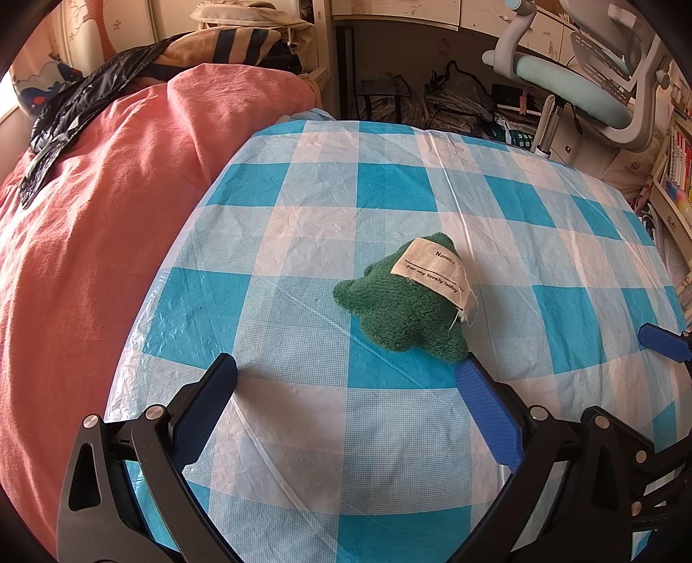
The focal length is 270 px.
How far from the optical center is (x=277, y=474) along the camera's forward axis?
0.084m

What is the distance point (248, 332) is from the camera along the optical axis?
120 mm

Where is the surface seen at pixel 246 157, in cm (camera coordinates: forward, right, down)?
(21.1, -8.8, -11.2)

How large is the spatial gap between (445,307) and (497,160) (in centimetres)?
20.2

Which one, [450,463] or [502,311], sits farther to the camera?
[502,311]

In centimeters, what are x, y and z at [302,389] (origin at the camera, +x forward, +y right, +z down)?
(10.6, -1.8, 4.6)

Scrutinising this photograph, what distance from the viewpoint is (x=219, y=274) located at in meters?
0.140

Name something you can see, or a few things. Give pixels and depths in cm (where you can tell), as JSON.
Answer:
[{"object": "pink quilt", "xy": [95, 225]}, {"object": "black bag", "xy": [65, 113]}, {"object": "chair", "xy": [606, 95]}, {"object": "blue-and-white checked sheet", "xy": [303, 243], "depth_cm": 15.2}, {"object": "cloth tag", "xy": [433, 272], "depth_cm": 10.8}, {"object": "green plush", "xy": [400, 303], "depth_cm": 10.0}]

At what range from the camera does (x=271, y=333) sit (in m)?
0.120

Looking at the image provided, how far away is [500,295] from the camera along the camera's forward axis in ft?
0.424

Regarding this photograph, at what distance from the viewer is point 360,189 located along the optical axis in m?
0.180

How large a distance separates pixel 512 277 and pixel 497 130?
126.2cm

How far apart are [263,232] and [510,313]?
15.1 cm

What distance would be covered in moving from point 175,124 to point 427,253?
29.5 cm

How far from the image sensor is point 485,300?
12.8cm

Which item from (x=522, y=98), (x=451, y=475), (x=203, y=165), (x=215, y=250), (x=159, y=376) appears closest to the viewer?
(x=451, y=475)

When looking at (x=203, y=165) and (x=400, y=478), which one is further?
(x=203, y=165)

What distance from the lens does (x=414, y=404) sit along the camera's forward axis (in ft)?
0.331
